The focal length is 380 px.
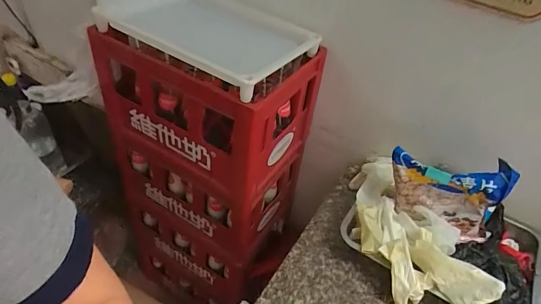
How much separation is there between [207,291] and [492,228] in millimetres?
865

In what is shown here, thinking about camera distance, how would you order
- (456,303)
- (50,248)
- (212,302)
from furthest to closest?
1. (212,302)
2. (456,303)
3. (50,248)

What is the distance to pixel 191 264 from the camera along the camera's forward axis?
1.14m

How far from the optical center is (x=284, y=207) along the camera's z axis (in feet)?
4.40

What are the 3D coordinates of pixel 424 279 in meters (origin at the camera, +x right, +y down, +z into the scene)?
(0.262, 0.217, 0.643)

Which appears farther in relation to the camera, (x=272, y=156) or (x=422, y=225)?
(x=272, y=156)

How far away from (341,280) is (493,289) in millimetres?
246

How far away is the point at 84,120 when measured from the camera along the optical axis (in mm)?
1082

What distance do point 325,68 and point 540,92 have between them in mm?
446

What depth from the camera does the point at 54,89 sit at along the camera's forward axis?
815mm

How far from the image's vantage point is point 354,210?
29.68 inches

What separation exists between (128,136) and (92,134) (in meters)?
0.25

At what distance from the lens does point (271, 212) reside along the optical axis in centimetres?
100.2

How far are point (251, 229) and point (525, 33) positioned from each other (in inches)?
27.40

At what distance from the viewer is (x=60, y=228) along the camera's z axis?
24.1 centimetres

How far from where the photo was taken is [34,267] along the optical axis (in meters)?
0.23

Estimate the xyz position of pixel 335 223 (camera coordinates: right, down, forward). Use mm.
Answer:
(134, 147, 774)

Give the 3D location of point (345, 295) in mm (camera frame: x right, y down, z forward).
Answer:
(135, 259, 677)

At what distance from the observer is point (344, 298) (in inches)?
26.54

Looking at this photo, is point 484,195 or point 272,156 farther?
point 272,156

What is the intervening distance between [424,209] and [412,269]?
117mm

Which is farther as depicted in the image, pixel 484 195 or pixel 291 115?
pixel 291 115

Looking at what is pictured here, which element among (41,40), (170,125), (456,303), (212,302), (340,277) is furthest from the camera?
(212,302)
